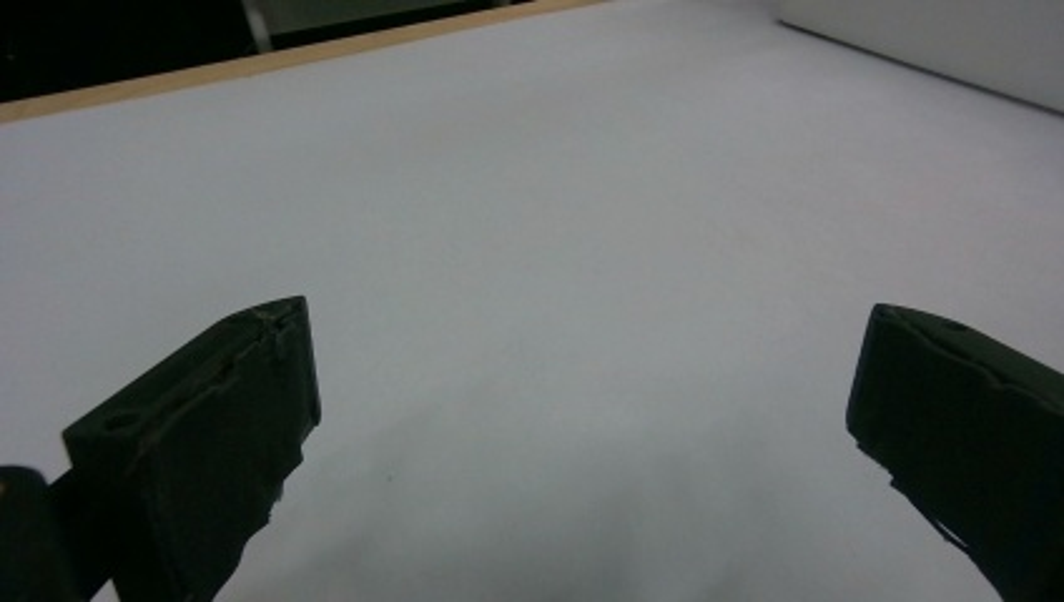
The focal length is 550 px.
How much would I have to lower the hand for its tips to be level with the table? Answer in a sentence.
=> The tips are 0.060 meters up.
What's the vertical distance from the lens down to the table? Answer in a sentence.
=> The camera is at 0.144 meters.
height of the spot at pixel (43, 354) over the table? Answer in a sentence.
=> Its height is 0.000 meters.
